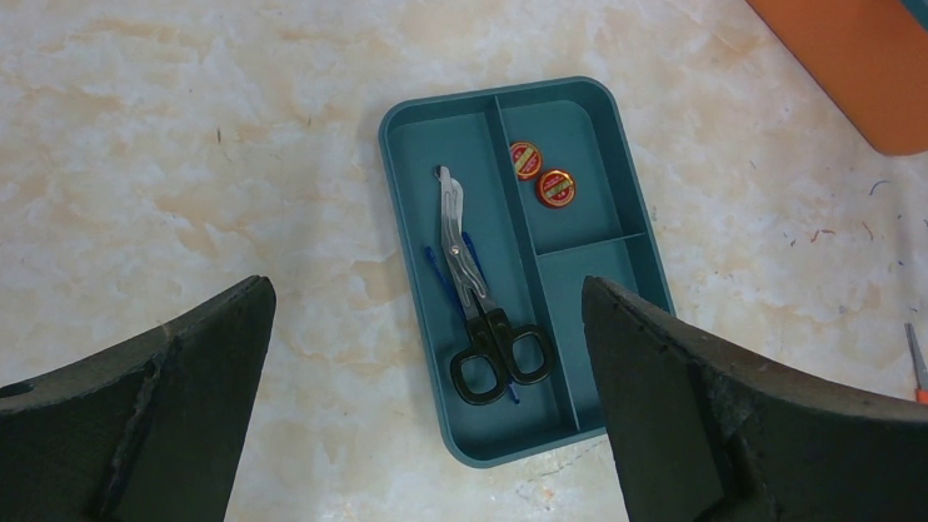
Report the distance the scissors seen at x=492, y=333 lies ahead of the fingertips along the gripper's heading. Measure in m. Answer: Around 0.075 meters
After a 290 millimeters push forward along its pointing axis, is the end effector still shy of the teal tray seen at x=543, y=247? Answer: No
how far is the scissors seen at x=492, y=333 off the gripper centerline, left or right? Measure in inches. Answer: Right: 1.5 inches
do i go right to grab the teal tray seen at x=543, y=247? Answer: Yes
